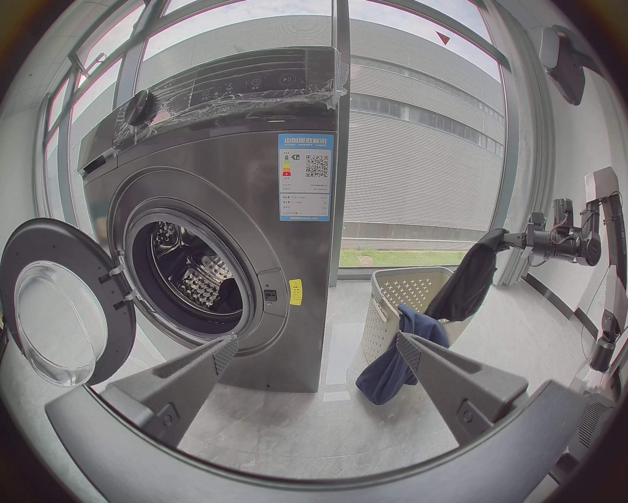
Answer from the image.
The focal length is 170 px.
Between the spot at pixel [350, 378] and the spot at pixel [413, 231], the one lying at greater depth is the spot at pixel [413, 231].
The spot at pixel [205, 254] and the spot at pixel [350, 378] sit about 72.3 centimeters from each other.
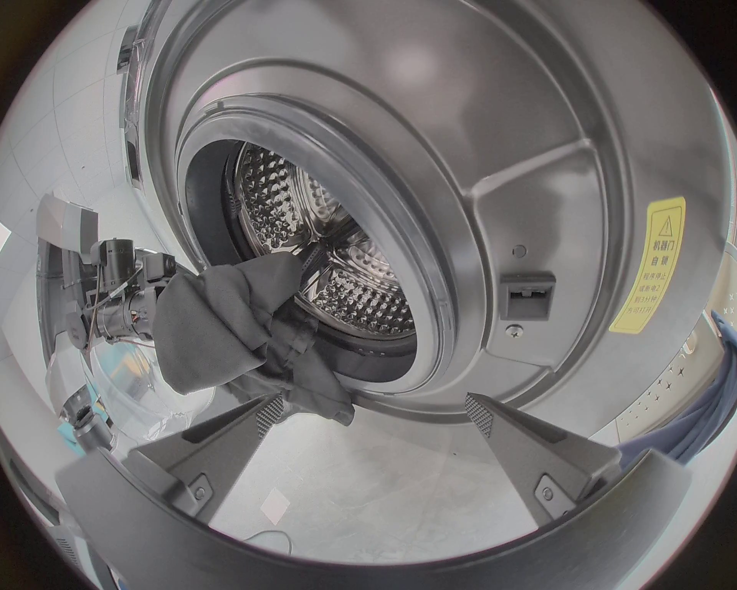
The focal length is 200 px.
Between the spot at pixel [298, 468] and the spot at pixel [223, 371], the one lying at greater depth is the spot at pixel [298, 468].
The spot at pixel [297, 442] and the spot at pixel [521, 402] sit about 64.9 centimeters from each other.
